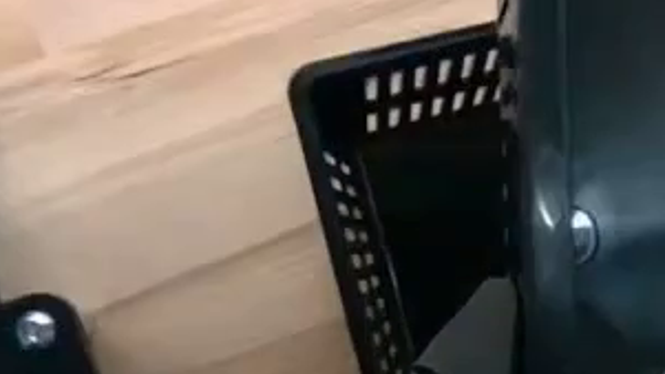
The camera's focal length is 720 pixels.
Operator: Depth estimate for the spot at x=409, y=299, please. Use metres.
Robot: Roughly 0.22m from the viewpoint.
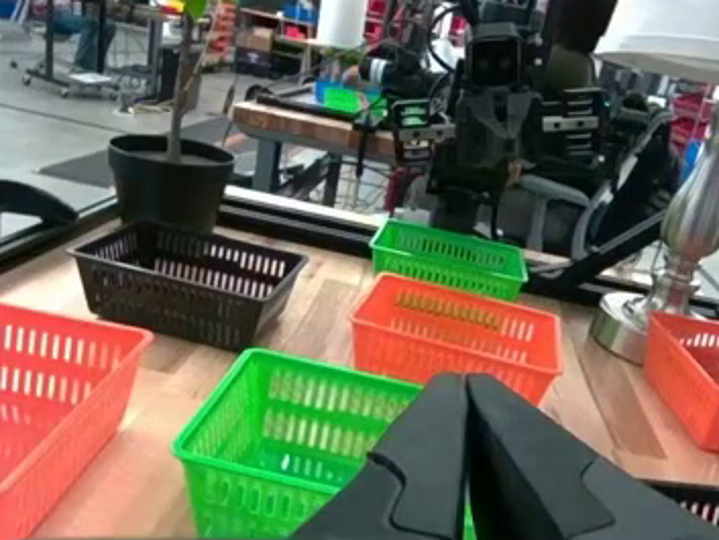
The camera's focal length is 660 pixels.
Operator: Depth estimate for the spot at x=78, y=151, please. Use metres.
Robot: Roughly 4.35m from the viewpoint.
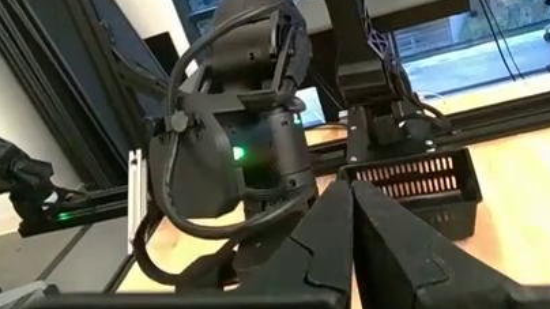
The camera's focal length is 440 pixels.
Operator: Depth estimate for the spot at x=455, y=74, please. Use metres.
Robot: Roughly 3.10m from the viewpoint.
